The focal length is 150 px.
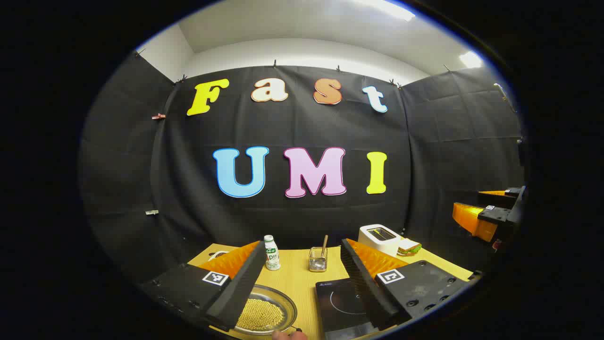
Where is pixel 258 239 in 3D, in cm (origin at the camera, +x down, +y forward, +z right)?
(43.9, 77.8, -24.8)

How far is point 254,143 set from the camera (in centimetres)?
81.1

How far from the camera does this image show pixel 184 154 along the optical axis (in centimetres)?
74.7

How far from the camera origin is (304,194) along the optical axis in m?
0.812

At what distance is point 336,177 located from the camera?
824 millimetres

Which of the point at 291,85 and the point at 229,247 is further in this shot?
the point at 291,85

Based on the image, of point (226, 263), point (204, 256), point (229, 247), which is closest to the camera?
point (226, 263)

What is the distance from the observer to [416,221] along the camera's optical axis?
78.9 cm

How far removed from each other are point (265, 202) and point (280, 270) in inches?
16.49

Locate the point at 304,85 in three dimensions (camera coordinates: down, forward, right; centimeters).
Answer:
(-66.7, 86.3, 1.8)

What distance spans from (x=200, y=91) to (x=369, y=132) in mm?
1248

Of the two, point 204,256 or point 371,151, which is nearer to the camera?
point 204,256

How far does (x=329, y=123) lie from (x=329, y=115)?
6.9 centimetres

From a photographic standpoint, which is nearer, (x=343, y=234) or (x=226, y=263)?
(x=226, y=263)

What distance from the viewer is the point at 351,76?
912 mm

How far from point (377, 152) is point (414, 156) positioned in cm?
35.5

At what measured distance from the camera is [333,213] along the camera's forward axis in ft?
2.683

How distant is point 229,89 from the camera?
81.0 cm

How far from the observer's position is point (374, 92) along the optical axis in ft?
2.980

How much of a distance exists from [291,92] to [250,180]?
0.671 metres

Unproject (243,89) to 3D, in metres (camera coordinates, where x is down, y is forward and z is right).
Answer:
(-0.630, 0.817, -0.390)

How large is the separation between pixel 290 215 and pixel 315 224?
0.155m

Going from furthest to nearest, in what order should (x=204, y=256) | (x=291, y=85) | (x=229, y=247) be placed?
(x=291, y=85) > (x=229, y=247) > (x=204, y=256)
